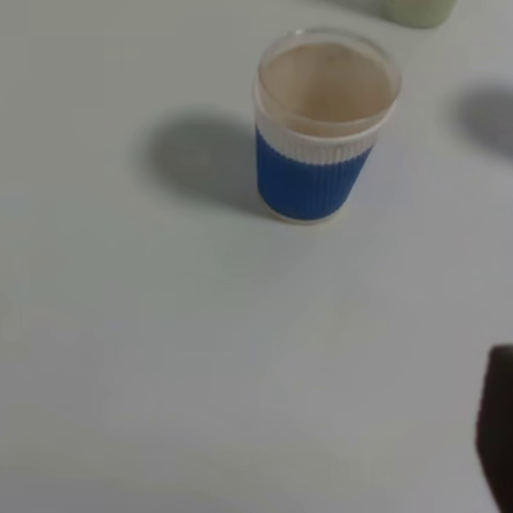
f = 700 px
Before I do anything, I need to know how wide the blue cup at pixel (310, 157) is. 0.043 m
